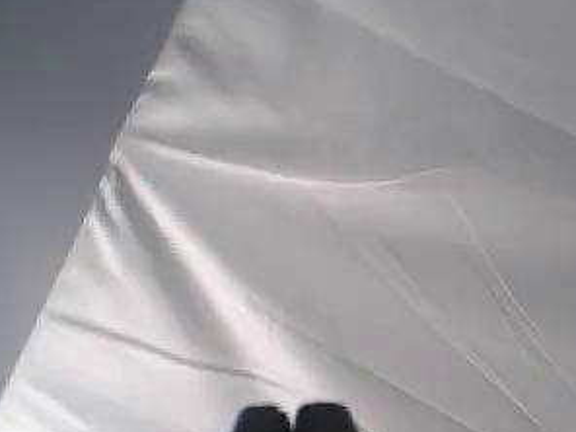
From the viewpoint of this photo, point [240, 109] is 37.7 inches away.
In the real scene, point [176, 250] and point [49, 41] are separated by 11.1 inches, point to point.
When point [320, 37] and point [8, 314] are compared by camera distance, the farther is point [8, 314].
Relative to the camera, point [257, 69] sits at a depth of 37.1 inches.
The distance from the camera to point [49, 121] is 43.0 inches.
Looking through the camera, point [176, 250] is about 39.7 inches away.
The scene depth at point [49, 41] is 42.4 inches.
